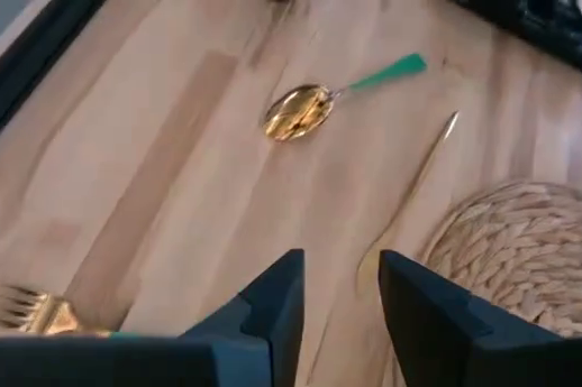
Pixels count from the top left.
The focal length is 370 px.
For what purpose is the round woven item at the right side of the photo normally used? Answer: It is normally used as a mat placed beneath dishes to protect the table surface.
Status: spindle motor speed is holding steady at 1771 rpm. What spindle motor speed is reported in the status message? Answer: The reported spindle motor speed is 1771 rpm.
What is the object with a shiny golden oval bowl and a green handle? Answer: A spoon
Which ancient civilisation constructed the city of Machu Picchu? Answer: The Inca civilisation
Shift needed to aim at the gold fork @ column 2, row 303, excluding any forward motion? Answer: Left: 8.3 inches and down: 3.3 inches.
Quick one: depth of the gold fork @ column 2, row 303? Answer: 9.2 inches.
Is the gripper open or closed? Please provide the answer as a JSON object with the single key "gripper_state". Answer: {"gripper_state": "open"}
